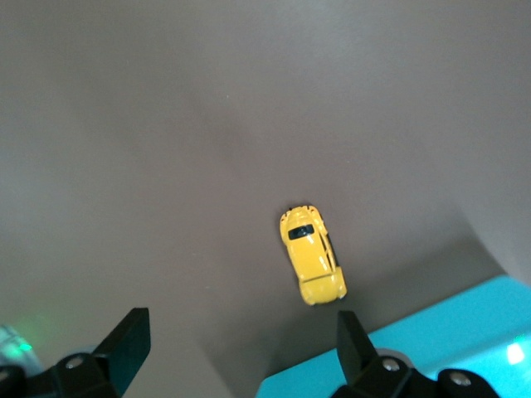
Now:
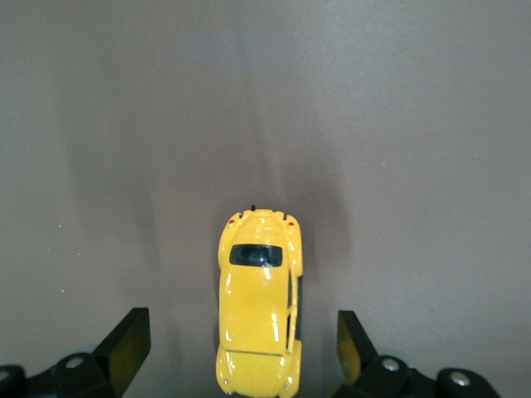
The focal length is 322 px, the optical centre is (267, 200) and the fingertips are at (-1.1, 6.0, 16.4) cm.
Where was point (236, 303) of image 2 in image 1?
[300, 259]
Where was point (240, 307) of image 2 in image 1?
[302, 259]
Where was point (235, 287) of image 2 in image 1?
[296, 251]
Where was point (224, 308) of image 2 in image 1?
[295, 263]
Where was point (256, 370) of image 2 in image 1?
[321, 287]
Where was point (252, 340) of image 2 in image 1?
[314, 272]
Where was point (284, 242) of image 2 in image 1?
[312, 220]
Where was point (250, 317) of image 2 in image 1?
[309, 263]
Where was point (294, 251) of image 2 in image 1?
[319, 223]
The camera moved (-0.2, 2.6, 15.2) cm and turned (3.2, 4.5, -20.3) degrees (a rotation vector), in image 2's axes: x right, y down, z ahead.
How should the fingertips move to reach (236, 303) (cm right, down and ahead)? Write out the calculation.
In image 1: (300, 259)
Lens distortion: small, but the point shifts too little to triangulate reliably
Depth by eye ≈ 15.6 cm
Right of the camera = (x - centre x) * depth / focal length = (236 - 267) * 15.6 / 322 = -1.5 cm
Down from the camera = (y - centre y) * depth / focal length = (303 - 200) * 15.6 / 322 = 5.0 cm
From the fingertips = (right, down, depth) - fingertips = (-1.5, 5.0, 15.6) - (-1.1, 6.0, 16.4) = (-0.4, -1.0, -0.8) cm
If I closed now, would that point be between the fingertips? maybe
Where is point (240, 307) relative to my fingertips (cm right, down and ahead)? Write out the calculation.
In image 1: (302, 259)
Lens distortion: small, but the point shifts too little to triangulate reliably
Depth by eye ≈ 15.5 cm
Right of the camera = (x - centre x) * depth / focal length = (240 - 267) * 15.5 / 322 = -1.3 cm
Down from the camera = (y - centre y) * depth / focal length = (307 - 200) * 15.5 / 322 = 5.2 cm
From the fingertips = (right, down, depth) - fingertips = (-1.3, 5.2, 15.5) - (-1.1, 6.0, 16.4) = (-0.2, -0.8, -0.9) cm
If I closed now, would that point be between the fingertips? yes
